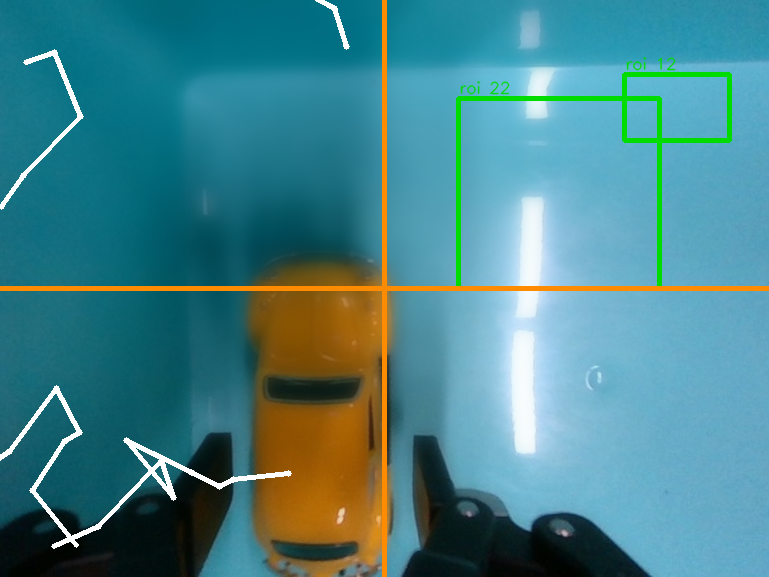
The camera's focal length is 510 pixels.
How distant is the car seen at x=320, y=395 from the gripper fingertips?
35 mm

